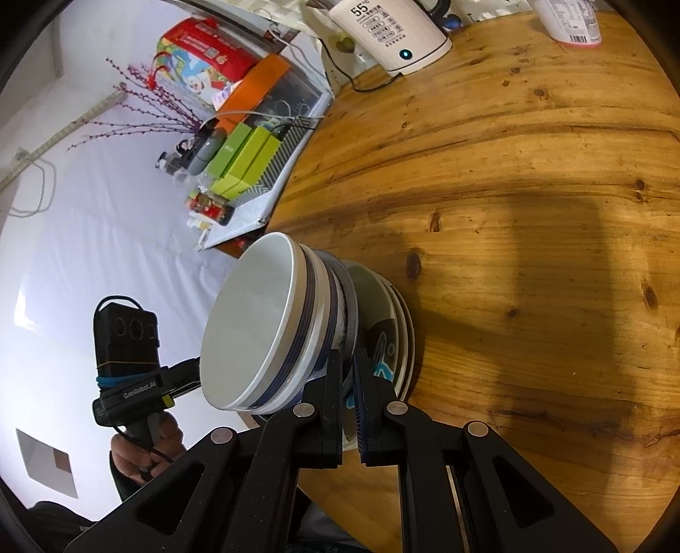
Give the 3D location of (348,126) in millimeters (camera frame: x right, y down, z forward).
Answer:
(16, -279, 387)

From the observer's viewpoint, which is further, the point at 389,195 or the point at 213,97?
the point at 213,97

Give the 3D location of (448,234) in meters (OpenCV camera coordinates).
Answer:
(0.082, -0.041, 0.182)

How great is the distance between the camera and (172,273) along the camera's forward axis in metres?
1.00

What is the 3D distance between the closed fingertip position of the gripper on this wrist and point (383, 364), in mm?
31

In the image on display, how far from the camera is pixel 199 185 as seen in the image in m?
0.83

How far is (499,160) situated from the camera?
0.534 feet

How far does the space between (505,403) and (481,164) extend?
0.587 ft

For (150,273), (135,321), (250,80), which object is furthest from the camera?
(150,273)

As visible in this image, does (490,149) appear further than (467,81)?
No

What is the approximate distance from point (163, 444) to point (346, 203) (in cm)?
32.6

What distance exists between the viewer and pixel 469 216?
0.563 feet

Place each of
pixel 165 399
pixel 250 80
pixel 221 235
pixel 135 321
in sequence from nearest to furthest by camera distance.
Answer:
pixel 165 399, pixel 135 321, pixel 250 80, pixel 221 235

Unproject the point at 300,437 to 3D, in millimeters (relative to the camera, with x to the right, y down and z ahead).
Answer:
(-12, 45, 70)

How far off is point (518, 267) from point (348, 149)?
30.7 centimetres

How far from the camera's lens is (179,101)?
0.65 m

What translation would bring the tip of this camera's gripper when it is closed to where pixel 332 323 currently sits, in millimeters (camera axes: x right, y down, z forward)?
(-4, -20, -4)

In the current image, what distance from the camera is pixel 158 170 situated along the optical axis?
2.844 ft

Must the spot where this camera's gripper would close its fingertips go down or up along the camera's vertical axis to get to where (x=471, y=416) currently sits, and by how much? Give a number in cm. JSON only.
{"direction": "down", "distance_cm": 3.7}

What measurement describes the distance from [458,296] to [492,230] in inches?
2.08

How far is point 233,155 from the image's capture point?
1.745 ft

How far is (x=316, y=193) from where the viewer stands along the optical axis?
364 millimetres

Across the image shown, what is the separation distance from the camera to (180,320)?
1049 millimetres

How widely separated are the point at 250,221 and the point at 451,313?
0.52m

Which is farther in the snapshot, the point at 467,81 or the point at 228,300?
the point at 467,81

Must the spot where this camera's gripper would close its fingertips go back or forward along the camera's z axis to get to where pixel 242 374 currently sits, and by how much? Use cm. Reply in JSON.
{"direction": "forward", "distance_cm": 2.9}

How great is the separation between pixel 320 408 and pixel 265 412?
61 millimetres
